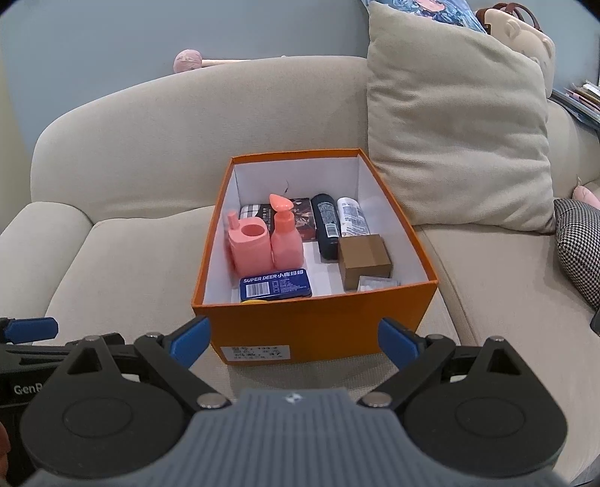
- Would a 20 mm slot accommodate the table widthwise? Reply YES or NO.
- No table in view, so I can't say.
- Tell me if the black tube would slide into a 20 mm opening without touching the sides. Reply YES or NO.
- NO
- Checking: how far is the salmon-pink plastic holder from my camera right now?
- 328 mm
- What's the z-distance of the open cardboard shoebox at (321, 330) from the camera?
- 234 mm
- At which pixel can you see the salmon-pink pump bottle, and how far away, in mm?
- (285, 239), 340 mm
